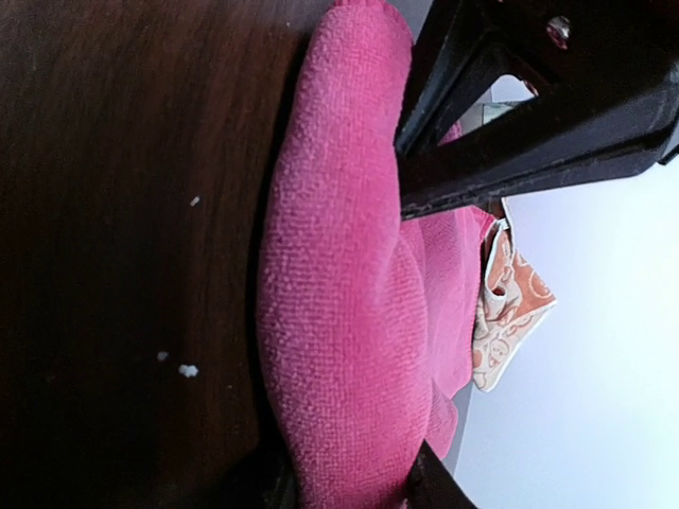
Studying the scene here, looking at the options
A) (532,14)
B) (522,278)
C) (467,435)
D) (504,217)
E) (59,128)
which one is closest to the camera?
(59,128)

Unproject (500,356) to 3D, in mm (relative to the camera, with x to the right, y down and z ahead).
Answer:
(245, 164, 515)

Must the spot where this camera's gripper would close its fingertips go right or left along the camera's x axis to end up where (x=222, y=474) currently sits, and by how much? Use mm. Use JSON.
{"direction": "left", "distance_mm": 30}

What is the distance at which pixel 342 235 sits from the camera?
0.215 ft

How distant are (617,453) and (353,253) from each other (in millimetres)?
706

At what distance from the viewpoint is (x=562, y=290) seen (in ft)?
1.685

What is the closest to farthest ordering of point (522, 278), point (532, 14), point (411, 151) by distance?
point (532, 14), point (411, 151), point (522, 278)

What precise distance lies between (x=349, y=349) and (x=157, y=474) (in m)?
0.046

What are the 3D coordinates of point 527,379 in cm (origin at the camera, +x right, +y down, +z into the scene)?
(31.1, 21.5, 53.2)

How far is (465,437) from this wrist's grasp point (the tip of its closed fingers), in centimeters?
60.1

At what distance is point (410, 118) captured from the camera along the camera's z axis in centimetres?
8.1

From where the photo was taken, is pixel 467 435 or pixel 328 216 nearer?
pixel 328 216

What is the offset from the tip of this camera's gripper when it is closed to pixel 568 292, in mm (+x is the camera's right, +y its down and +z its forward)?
(365, 11, 417)

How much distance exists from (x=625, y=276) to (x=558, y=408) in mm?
250

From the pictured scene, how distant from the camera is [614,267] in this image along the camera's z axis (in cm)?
47.3

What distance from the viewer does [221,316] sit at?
69 millimetres

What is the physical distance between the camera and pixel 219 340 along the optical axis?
6.9 cm

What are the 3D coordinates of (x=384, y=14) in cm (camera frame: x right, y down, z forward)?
(1.0, -5.7, 7.3)

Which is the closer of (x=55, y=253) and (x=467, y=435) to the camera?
(x=55, y=253)

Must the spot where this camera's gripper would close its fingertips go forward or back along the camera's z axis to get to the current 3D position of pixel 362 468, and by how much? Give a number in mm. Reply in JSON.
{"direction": "back", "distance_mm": 28}

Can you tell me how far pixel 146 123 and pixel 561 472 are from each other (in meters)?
0.737

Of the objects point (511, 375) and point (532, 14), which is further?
point (511, 375)

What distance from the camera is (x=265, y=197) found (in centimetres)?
7.8

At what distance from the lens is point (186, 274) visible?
6.1 centimetres

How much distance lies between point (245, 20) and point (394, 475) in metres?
0.103

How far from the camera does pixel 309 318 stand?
2.51 inches
